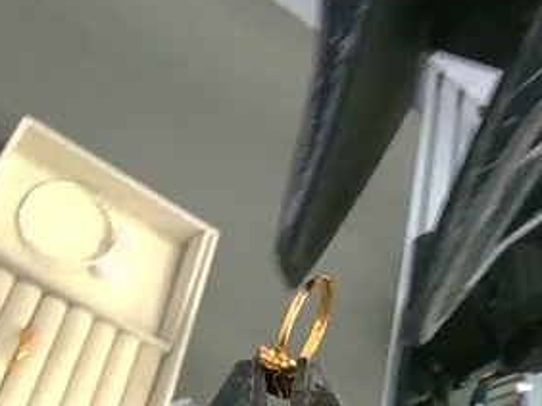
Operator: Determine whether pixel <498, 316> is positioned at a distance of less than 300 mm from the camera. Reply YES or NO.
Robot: NO
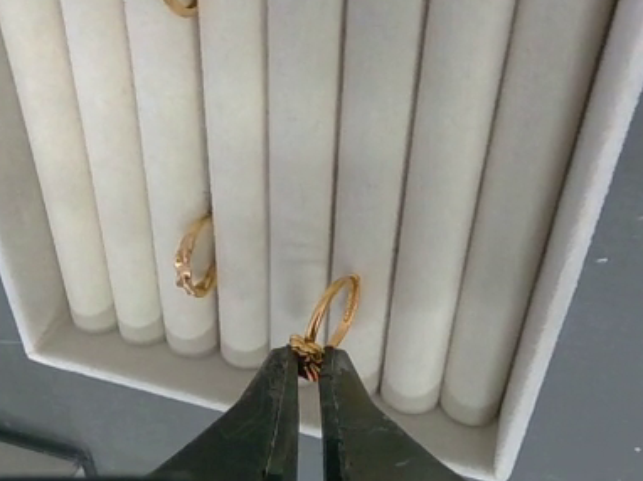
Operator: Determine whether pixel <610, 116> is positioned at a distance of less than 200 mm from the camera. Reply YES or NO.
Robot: YES
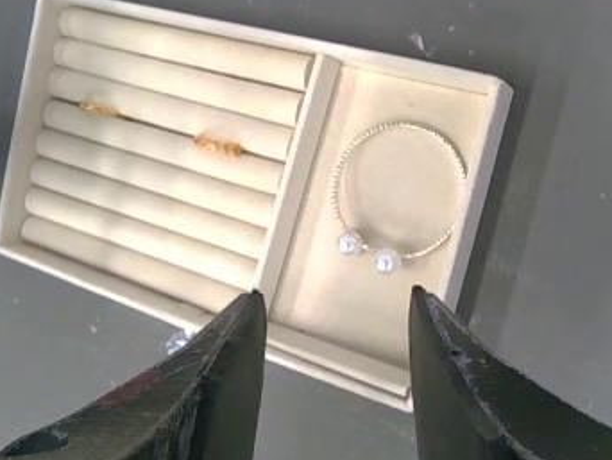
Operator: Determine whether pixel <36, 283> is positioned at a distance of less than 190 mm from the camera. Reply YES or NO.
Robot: NO
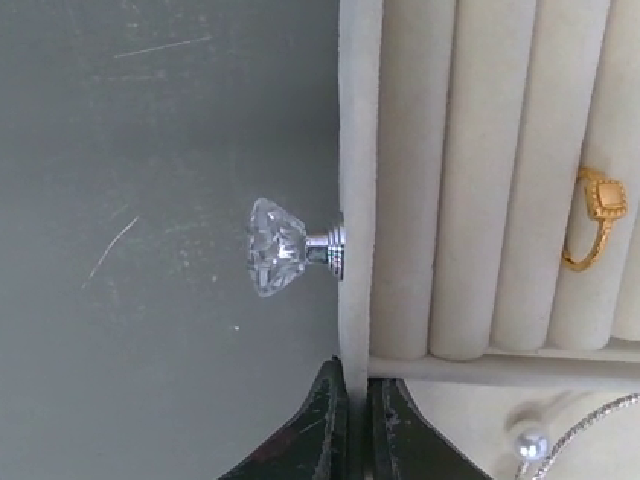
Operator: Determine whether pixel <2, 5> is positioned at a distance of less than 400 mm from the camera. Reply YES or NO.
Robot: YES
